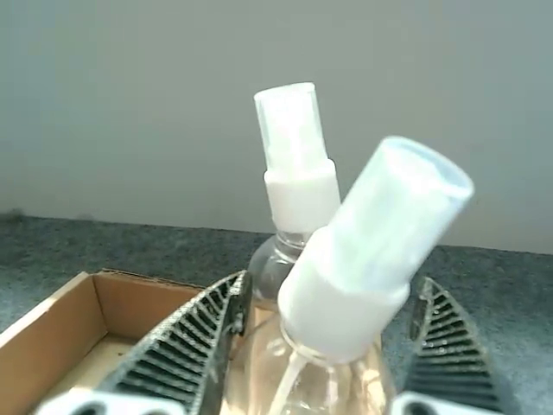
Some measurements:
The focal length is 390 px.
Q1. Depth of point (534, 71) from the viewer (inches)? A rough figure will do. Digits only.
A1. 10

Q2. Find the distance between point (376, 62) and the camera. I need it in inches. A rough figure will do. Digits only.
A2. 11

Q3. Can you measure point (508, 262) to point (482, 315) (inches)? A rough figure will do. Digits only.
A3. 3

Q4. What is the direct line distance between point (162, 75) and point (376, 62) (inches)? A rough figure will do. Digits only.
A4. 6

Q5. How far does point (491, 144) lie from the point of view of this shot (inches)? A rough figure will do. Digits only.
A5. 11

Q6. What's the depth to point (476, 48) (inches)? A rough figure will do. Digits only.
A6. 10

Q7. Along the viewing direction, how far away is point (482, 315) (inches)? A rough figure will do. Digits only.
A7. 10

